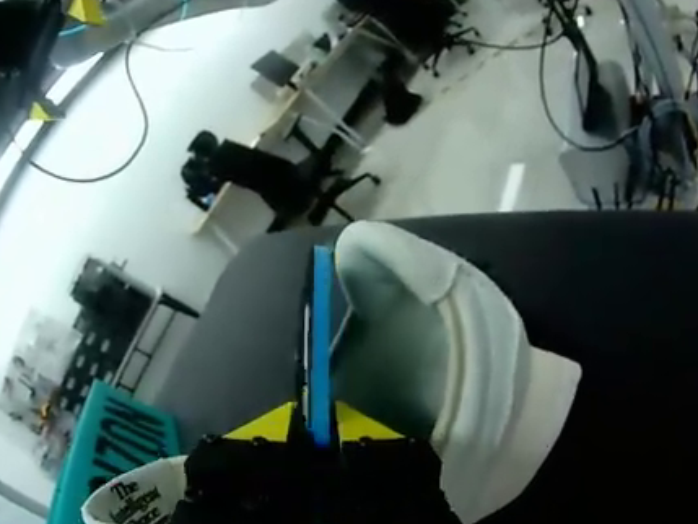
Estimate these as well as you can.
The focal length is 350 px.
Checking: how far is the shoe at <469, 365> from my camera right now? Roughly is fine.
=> 11 centimeters.
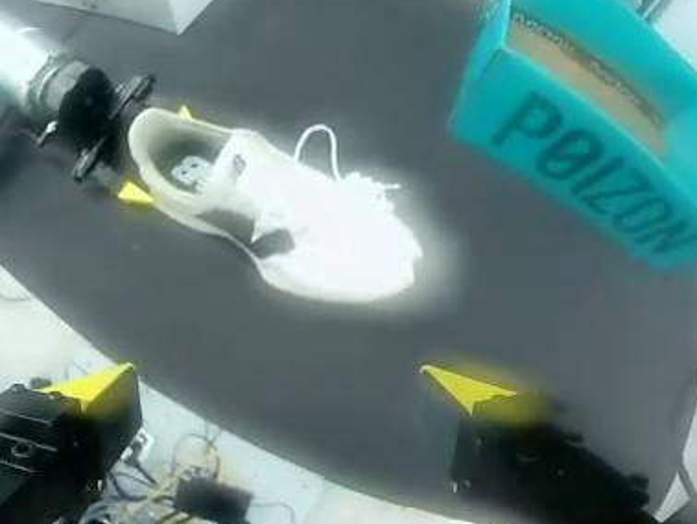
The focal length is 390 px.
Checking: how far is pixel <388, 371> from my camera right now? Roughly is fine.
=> 38 centimeters.
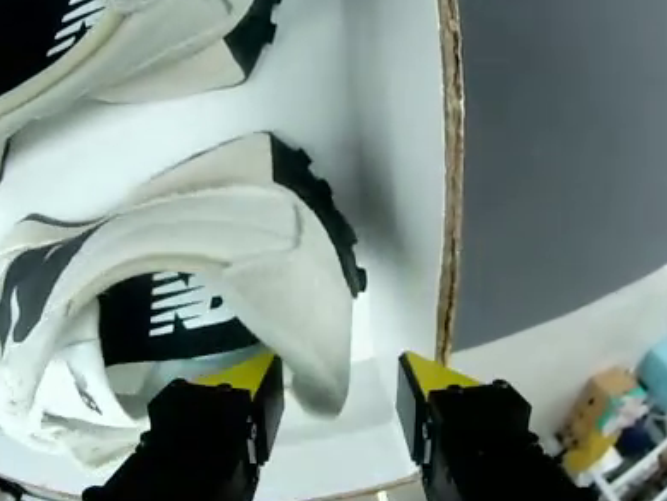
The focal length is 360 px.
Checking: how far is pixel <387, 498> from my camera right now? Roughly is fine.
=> 202 centimeters.
